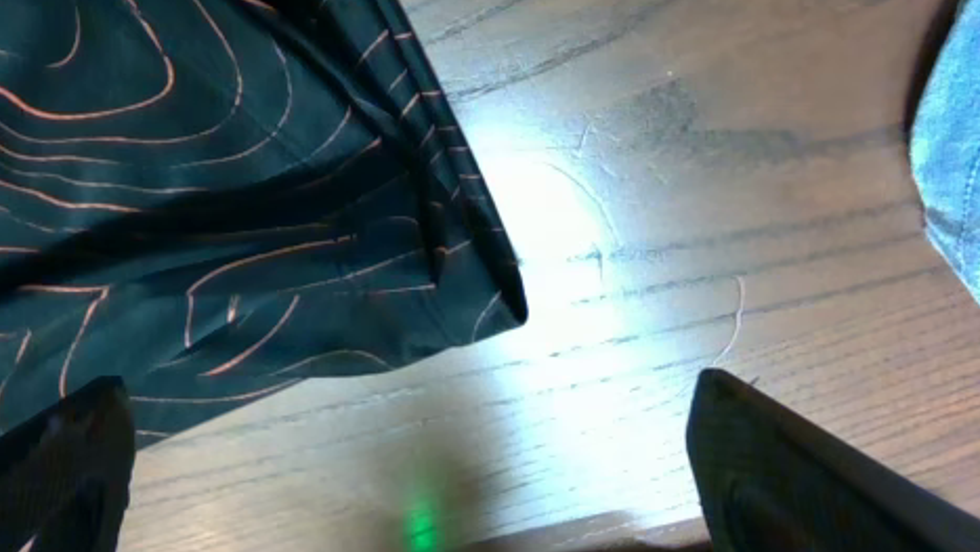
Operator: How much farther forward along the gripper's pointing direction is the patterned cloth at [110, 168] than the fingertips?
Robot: about 7.8 centimetres
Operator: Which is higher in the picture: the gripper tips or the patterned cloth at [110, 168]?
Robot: the patterned cloth at [110, 168]
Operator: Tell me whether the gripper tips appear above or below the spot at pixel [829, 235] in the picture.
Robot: below
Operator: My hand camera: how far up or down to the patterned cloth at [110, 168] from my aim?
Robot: 0.5 centimetres up
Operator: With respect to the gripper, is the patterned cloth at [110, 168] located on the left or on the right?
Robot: left
